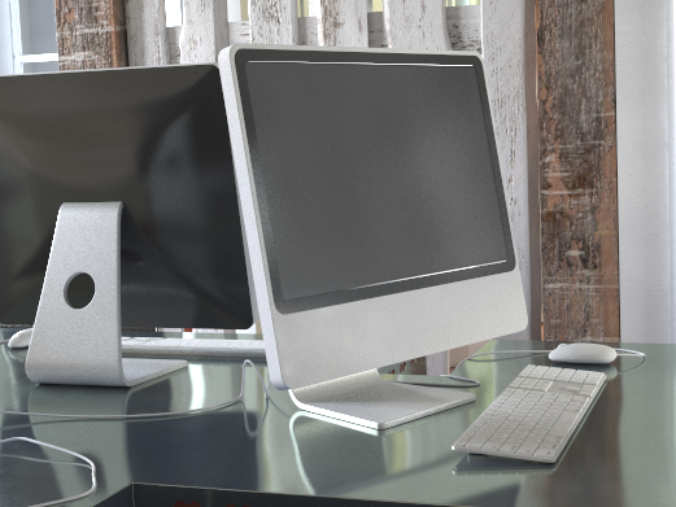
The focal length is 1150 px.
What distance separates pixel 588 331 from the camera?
266 centimetres

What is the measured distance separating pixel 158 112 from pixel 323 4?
1.20 meters

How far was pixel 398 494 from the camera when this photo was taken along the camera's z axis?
1191mm

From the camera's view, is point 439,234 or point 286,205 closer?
point 286,205

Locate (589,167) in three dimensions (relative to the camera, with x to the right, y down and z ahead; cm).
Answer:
(58, -20, 262)

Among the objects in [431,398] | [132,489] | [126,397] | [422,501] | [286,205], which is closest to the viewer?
[422,501]

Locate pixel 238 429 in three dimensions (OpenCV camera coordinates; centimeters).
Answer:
(-13, 23, 148)

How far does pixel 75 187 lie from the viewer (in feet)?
5.95

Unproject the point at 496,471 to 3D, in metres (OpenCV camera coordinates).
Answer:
(0.17, 0.24, 1.25)

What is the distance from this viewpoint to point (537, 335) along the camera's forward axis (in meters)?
2.76

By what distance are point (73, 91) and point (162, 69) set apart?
16cm

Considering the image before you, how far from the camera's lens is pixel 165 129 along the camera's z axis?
174 cm

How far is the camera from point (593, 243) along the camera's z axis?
2631 millimetres

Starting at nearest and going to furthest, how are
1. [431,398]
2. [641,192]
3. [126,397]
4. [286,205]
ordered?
[286,205] < [431,398] < [126,397] < [641,192]

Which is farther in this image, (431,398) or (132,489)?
(431,398)

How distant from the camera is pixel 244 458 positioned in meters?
1.35

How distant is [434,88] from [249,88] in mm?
336

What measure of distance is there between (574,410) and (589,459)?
0.18 meters

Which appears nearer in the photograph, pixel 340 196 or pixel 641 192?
pixel 340 196

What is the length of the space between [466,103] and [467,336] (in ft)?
1.11

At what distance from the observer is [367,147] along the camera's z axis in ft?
4.92

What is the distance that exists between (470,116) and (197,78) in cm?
41

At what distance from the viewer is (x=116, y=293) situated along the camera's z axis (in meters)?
1.76
